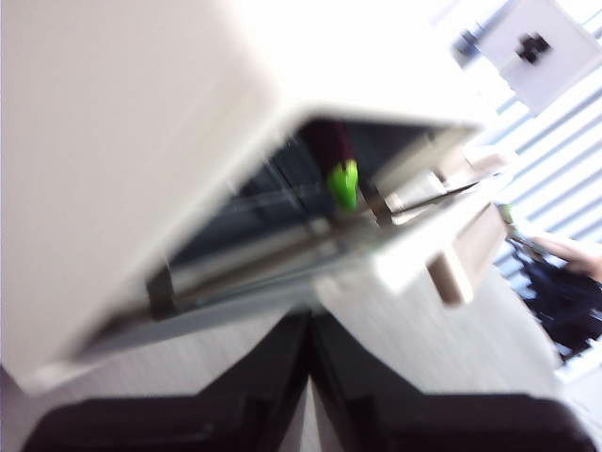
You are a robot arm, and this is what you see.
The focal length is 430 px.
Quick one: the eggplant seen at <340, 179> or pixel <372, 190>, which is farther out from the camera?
pixel <372, 190>
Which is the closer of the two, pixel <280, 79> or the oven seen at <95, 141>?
pixel <280, 79>
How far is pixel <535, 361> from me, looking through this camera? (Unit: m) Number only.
0.723
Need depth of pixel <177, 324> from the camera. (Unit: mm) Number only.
161
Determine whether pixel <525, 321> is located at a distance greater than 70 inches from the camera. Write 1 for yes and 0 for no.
0
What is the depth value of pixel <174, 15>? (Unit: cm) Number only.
9.7
